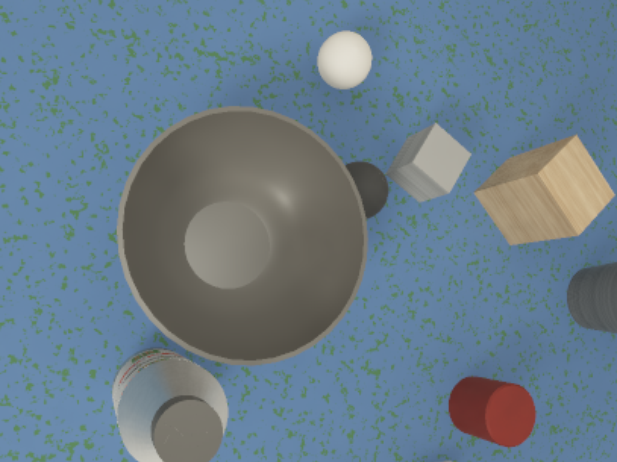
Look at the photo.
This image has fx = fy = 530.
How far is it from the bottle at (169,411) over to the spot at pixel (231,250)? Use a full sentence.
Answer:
A string stretched from the bottle at (169,411) to the spot at pixel (231,250) would measure 0.164 meters.
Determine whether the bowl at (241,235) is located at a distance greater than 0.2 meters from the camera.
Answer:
Yes
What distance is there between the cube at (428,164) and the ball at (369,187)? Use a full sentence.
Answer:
The 3D distance between the cube at (428,164) and the ball at (369,187) comes to 0.057 meters.
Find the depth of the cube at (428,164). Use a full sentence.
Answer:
Seen from the camera, the cube at (428,164) lies at a depth of 0.400 meters.
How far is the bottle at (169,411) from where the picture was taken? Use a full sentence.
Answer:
The camera is separated from the bottle at (169,411) by 0.216 meters.
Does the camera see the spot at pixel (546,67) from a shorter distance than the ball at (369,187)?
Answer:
No
